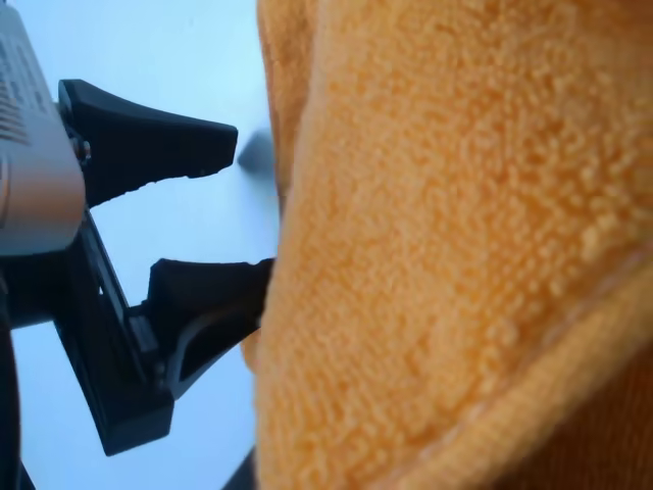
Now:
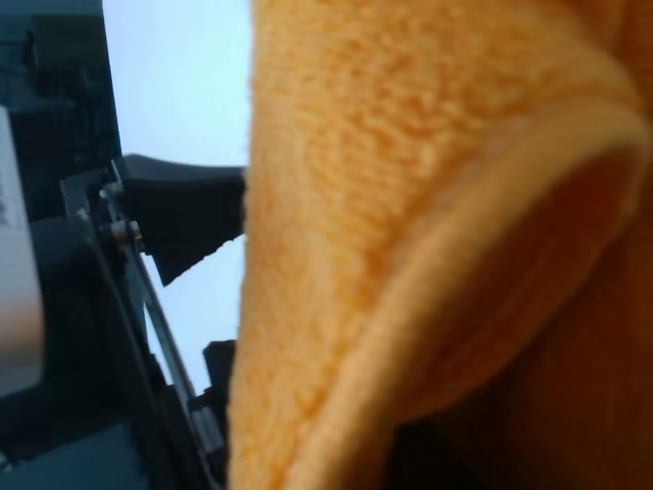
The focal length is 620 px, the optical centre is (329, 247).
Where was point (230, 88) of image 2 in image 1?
[169, 40]
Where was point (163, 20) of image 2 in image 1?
out of view
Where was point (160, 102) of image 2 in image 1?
[77, 36]
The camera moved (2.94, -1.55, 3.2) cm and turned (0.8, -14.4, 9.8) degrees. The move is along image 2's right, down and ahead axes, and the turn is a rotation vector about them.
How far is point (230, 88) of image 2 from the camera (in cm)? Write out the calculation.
In image 1: (169, 40)
Lens distortion: small
With the camera's turn undone = (169, 40) rotated by (-0.8, 14.4, -9.8) degrees = (297, 73)
Disparity in x = 297 - 230 = 67 px
Pixels from centre = 297 - 329 = -32 px
Depth = (focal length * move right - pixels from centre * move ahead) / disparity = (620 * 2.94 - (-32) * 3.2) / 67 = (1822.8 - (-102.4)) / 67 = 1925.2 / 67 = 28.7 cm
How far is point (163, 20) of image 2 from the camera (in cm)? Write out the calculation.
In image 1: out of view, so can't triangulate
Estimated depth: about 33.4 cm
